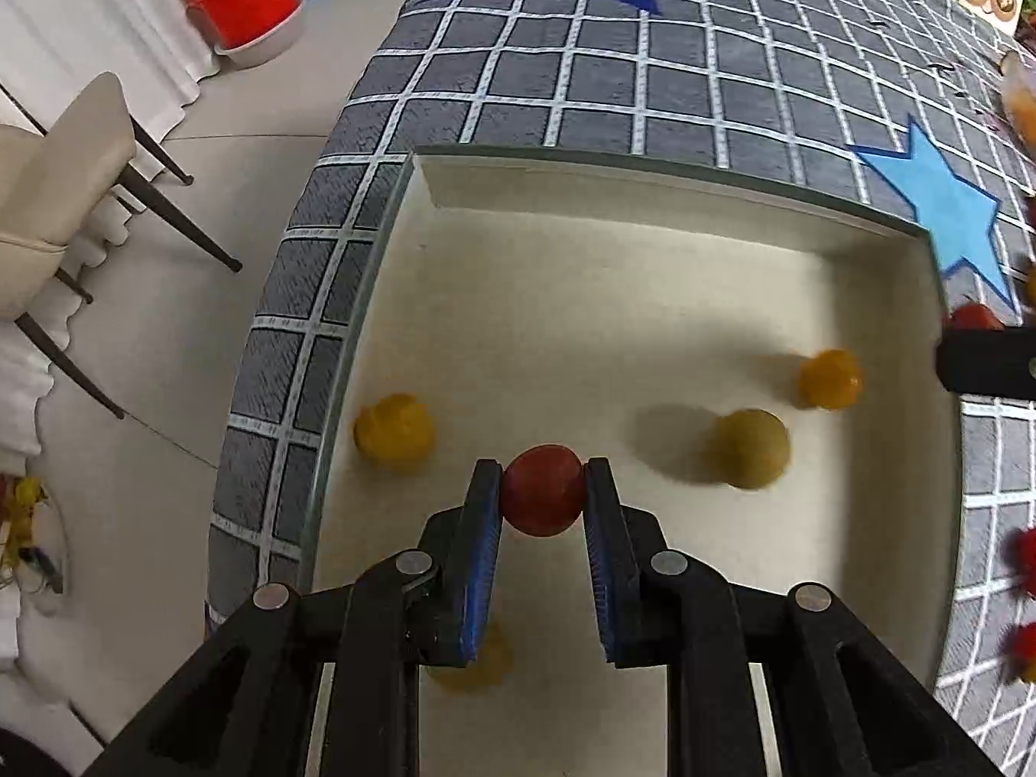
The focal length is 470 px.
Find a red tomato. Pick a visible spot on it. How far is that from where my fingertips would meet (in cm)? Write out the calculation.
Where the fingertips would meet: at (541, 473), depth ~ 13.1 cm
Red tomato: at (543, 502), depth ~ 10.8 cm
Forward = object depth - fingertip depth = 10.8 - 13.1 = -2.3 cm
Right of the fingertips ~ 0.0 cm
Down from the fingertips ~ 0.1 cm
Straight-line distance = sqrt(forward**2 + right**2 + down**2) = sqrt((-2.3)**2 + 0.0**2 + 0.1**2) = 2.3 cm
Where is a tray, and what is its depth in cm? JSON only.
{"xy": [615, 173], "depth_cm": 16.0}
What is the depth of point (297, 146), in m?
0.927
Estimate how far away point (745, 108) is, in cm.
20.5
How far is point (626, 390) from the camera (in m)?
0.159
